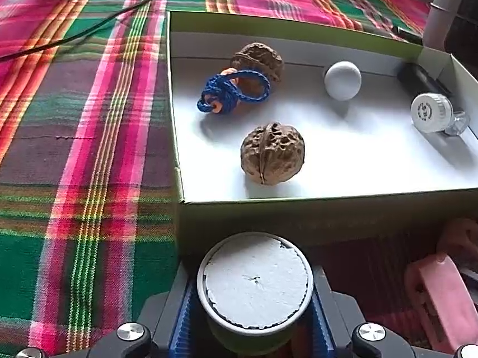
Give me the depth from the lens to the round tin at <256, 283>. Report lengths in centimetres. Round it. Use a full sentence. The round tin at <256, 283> sits 10cm from the camera.
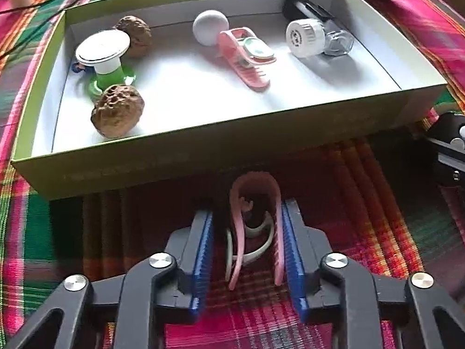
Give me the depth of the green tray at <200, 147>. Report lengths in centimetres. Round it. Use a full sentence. The green tray at <200, 147> sits 12cm from the camera.
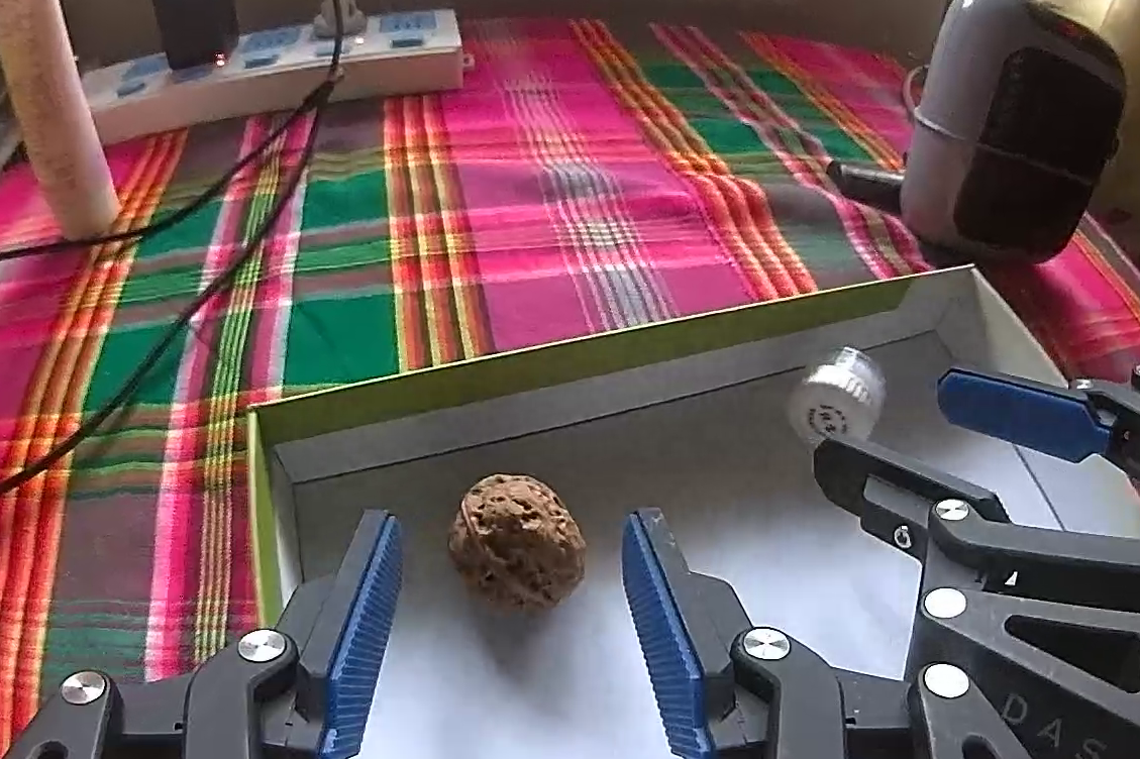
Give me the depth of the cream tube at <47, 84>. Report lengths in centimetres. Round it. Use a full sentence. The cream tube at <47, 84> sits 18cm from the camera.
